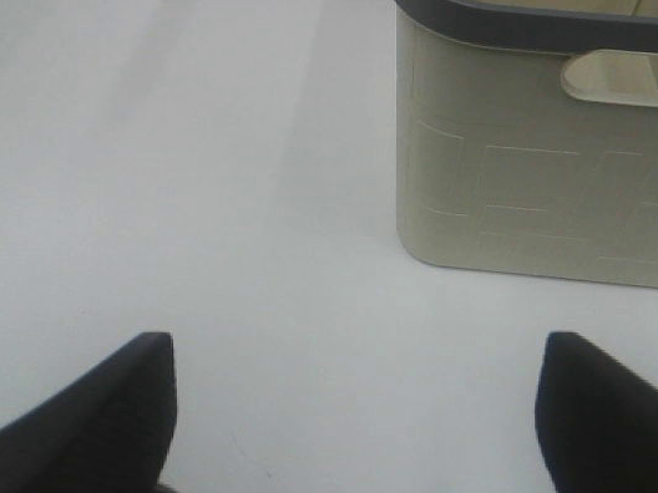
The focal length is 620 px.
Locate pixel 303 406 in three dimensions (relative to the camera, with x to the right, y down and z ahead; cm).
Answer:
(-1.4, 9.1, 36.1)

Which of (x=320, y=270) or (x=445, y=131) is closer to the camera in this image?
(x=445, y=131)

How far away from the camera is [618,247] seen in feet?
1.18

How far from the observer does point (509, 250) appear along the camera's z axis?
0.38 m

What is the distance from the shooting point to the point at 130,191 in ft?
1.50

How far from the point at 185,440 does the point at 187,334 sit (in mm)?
64

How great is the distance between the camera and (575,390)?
0.338 feet

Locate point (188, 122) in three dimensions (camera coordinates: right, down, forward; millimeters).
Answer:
(-111, -99, 498)

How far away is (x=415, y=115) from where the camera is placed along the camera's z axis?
308 mm

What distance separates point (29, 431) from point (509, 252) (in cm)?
33.4

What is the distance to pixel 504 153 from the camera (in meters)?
0.31

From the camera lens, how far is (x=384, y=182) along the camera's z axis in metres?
0.46

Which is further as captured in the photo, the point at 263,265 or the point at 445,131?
the point at 263,265

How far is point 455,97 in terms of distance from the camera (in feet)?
0.93

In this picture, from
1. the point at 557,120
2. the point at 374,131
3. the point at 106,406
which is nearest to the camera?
the point at 106,406

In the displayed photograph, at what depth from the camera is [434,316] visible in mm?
391

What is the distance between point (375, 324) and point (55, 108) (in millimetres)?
319

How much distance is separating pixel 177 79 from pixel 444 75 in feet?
1.05

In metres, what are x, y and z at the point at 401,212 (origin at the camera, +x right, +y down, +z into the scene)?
(0.046, -0.022, 0.388)

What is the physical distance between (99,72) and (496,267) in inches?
14.57

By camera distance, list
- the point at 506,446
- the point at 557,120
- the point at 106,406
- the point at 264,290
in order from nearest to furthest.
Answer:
the point at 106,406
the point at 557,120
the point at 506,446
the point at 264,290

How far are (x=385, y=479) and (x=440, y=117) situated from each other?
0.19 m
